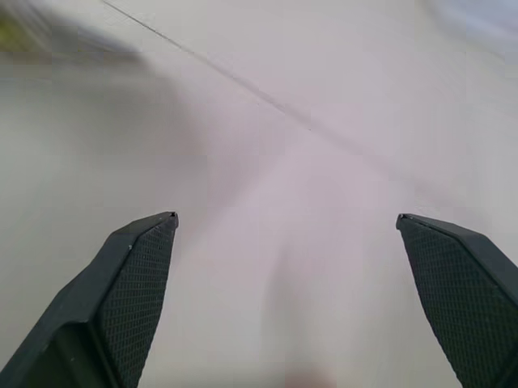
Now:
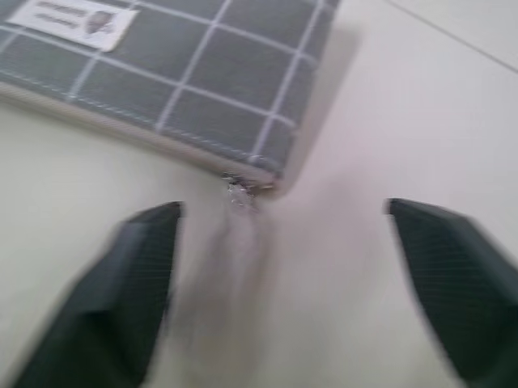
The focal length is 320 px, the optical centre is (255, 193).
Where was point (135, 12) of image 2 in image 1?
out of view
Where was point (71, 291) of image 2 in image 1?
on the gripper
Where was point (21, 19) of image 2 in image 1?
out of view
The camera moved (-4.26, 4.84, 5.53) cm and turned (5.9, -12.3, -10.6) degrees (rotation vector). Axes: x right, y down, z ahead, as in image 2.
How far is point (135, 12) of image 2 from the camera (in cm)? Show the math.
Match in image 1: out of view, so can't triangulate
Estimated depth ≈ 14.3 cm
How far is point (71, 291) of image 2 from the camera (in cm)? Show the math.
Match in image 1: it moves with the camera, so can't triangulate
Estimated depth ≈ 6.2 cm
